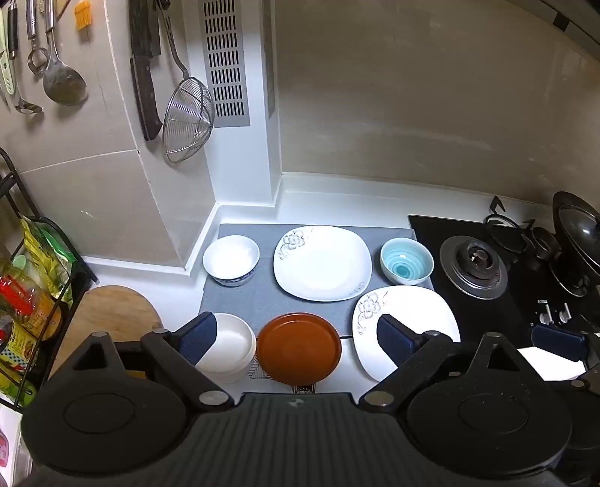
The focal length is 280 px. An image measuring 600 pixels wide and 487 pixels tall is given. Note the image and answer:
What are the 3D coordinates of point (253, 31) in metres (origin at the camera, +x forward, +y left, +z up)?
(0.388, 0.080, 0.393)

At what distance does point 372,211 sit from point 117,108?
0.645 metres

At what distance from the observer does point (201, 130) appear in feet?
1.437

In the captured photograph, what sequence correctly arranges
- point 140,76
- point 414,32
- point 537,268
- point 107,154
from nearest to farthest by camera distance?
1. point 140,76
2. point 107,154
3. point 414,32
4. point 537,268

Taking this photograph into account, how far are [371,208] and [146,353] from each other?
73.2 cm

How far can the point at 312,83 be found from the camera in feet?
1.906

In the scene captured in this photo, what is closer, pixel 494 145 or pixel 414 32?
pixel 414 32

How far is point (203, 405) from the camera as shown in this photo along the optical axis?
0.189 ft

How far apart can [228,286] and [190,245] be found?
0.117 m

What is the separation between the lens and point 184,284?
0.562 meters

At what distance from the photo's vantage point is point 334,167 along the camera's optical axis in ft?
2.473

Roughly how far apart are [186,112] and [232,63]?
0.492 ft

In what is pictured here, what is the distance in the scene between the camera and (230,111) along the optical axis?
512mm

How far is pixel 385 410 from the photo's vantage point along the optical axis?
5.7 cm

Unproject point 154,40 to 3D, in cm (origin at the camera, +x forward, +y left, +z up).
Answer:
(28.4, 21.1, 30.8)

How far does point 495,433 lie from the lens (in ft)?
0.131

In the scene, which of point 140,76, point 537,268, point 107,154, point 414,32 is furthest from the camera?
point 537,268

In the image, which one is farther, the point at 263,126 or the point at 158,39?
the point at 263,126

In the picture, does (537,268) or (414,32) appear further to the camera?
(537,268)

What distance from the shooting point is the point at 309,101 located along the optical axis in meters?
0.617

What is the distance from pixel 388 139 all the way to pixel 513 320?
551 millimetres

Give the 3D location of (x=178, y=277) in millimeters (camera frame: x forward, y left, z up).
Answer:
(544, 248, -57)

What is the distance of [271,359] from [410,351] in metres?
0.402
